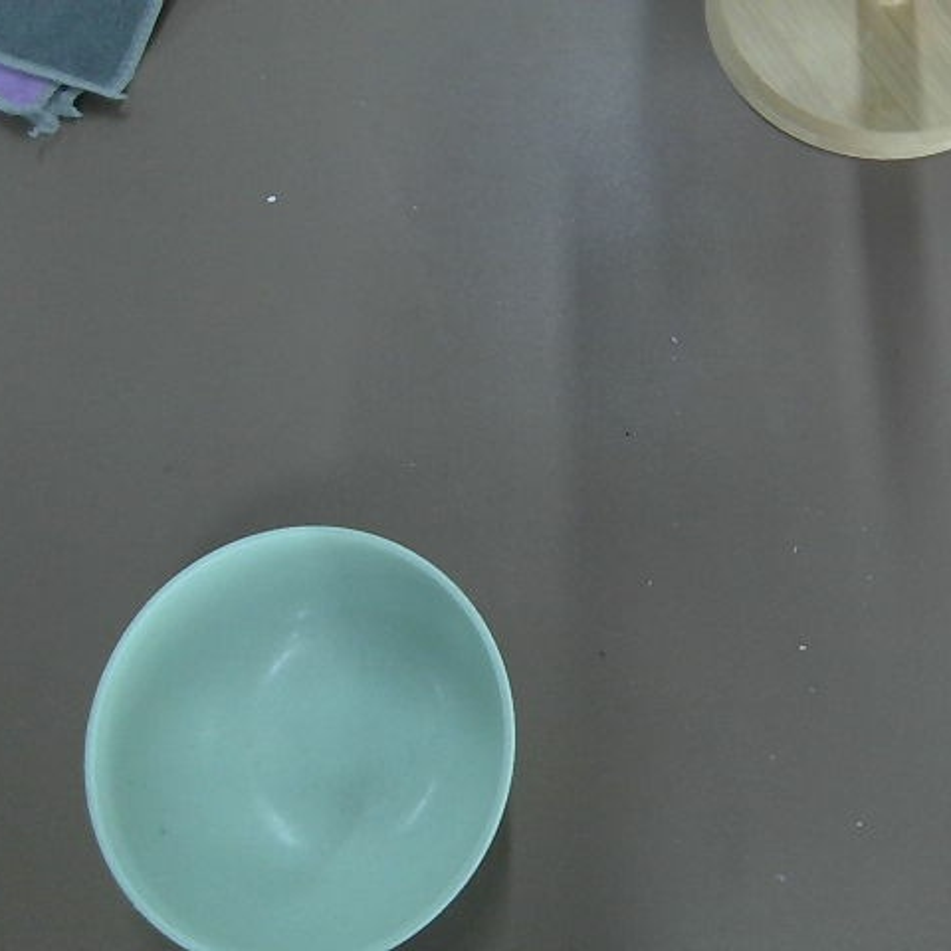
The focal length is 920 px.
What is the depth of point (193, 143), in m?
0.399
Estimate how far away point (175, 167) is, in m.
0.397
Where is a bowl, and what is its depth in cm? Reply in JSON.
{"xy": [300, 734], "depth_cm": 33.6}
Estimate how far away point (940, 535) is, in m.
0.352
